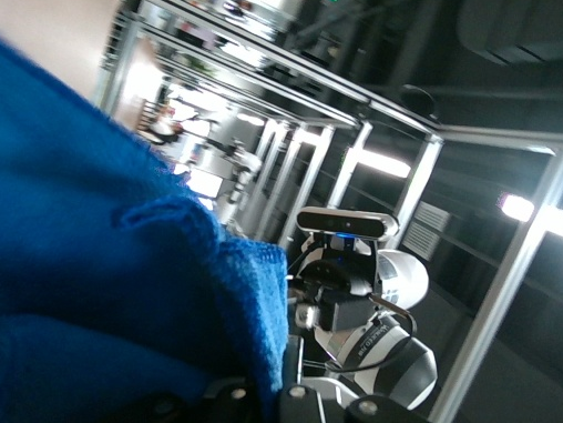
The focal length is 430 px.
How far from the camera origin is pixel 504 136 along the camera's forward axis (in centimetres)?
115.7

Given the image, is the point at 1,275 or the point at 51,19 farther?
the point at 51,19

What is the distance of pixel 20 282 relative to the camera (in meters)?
0.144

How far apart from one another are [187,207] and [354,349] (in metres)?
0.362

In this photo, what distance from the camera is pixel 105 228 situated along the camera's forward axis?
0.146 metres

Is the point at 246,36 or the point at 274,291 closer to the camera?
the point at 274,291

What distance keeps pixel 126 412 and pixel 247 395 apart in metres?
0.031

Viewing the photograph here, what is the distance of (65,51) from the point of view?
906mm

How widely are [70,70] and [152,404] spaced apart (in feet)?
3.395

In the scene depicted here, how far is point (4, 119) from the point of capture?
146 millimetres

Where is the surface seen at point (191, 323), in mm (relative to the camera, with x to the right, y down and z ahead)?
(-29, 36, 138)

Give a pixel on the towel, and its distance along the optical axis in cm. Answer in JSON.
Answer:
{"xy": [69, 310], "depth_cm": 14.2}

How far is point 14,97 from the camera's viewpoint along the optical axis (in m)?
0.147

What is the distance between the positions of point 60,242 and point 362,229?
12.93 inches

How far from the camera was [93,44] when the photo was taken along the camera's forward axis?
1091 mm

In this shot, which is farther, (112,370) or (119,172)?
(119,172)

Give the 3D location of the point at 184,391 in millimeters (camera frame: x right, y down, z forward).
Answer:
(-27, 51, 122)

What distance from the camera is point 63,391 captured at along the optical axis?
0.376 ft
